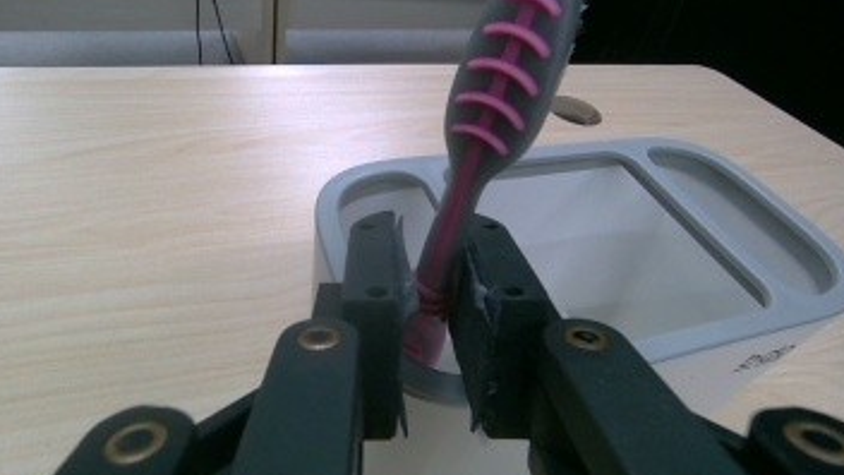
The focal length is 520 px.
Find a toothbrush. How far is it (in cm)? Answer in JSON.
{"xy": [509, 73], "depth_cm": 7.4}
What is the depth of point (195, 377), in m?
0.21
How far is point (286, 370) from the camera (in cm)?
6.5
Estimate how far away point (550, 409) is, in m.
0.07
